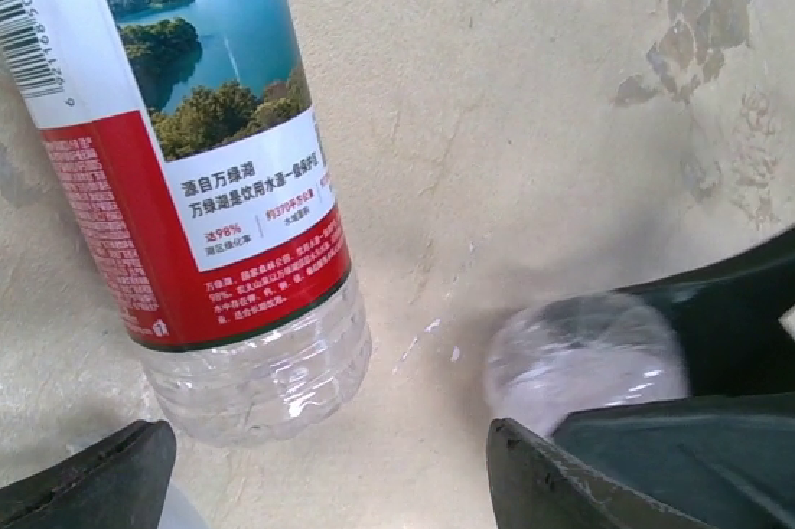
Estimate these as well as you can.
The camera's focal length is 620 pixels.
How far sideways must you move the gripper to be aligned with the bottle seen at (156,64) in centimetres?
Centering the tool tip on the bottle seen at (156,64) calls for a sideways translation of 3.0 centimeters left.
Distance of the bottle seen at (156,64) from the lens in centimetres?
The camera is separated from the bottle seen at (156,64) by 11.5 centimeters.
